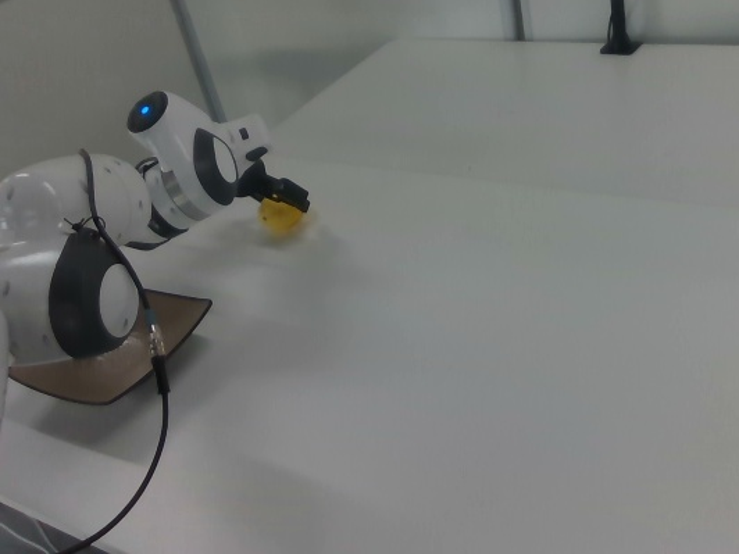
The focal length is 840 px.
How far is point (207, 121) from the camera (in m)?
1.195
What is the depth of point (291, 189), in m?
1.340
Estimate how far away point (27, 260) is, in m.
0.763
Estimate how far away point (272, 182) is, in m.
1.334
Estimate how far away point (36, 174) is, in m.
0.817
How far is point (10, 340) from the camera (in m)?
0.747
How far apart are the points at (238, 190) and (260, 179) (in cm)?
3.9
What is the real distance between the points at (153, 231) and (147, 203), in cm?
22.5
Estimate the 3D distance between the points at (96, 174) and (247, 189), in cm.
44.1
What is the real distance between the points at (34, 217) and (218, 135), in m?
0.439
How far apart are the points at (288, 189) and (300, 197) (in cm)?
3.5
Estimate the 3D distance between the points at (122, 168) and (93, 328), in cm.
22.6
